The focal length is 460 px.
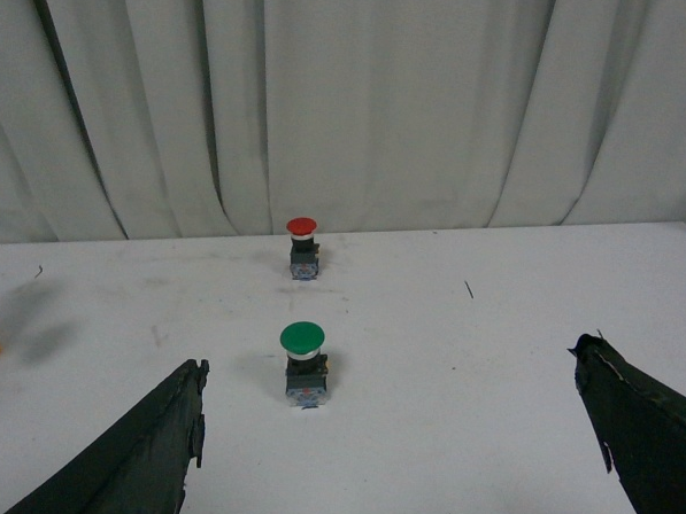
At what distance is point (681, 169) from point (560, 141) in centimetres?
20.2

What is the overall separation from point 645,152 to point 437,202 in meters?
0.29

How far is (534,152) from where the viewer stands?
24.66 inches

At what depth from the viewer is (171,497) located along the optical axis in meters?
0.08

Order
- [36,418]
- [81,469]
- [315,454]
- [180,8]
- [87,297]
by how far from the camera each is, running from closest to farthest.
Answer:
1. [81,469]
2. [315,454]
3. [36,418]
4. [180,8]
5. [87,297]

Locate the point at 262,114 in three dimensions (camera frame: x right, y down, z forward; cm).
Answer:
(-10.4, -18.6, 59.2)

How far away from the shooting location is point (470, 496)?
1.138 feet

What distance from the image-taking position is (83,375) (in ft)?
1.52

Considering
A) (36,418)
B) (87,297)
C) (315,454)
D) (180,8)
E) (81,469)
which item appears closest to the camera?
(81,469)

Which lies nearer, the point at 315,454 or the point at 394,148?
the point at 315,454

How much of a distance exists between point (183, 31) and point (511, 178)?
470 millimetres

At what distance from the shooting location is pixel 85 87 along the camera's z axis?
55.7 cm

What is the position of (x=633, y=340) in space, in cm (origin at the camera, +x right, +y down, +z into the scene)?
(31.4, 9.0, 49.5)

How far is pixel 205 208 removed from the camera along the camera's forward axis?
67.5cm

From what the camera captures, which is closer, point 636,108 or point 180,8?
point 180,8

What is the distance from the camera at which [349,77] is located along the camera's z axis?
56.8 cm

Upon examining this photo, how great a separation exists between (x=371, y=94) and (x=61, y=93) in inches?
15.59

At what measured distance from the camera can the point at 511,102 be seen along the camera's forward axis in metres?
0.59

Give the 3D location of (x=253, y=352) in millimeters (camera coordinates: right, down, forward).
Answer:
(-96, 103, 488)

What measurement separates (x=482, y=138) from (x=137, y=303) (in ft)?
1.64

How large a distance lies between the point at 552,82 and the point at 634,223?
0.981 ft

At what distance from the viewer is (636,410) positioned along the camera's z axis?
83 millimetres

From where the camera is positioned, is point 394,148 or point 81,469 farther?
point 394,148
